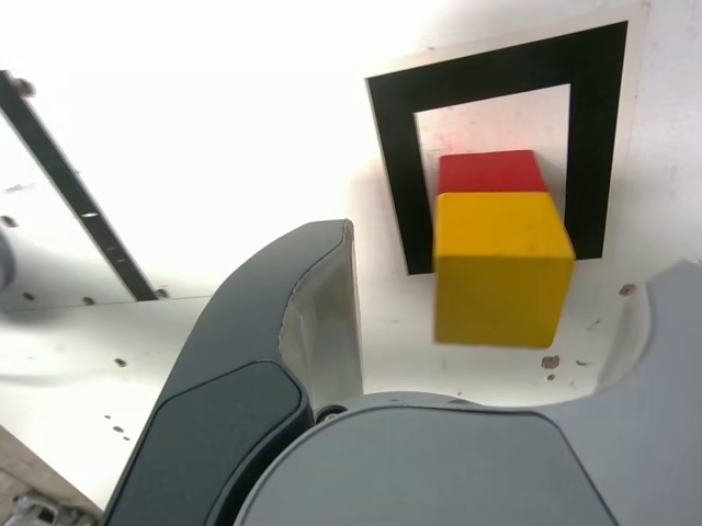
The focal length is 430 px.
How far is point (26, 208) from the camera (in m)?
0.259
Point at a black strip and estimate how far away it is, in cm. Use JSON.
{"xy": [20, 115], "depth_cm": 22.0}
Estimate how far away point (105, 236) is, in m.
0.262
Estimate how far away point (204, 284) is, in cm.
27.2
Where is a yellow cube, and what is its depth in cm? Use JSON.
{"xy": [502, 251], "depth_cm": 12.8}
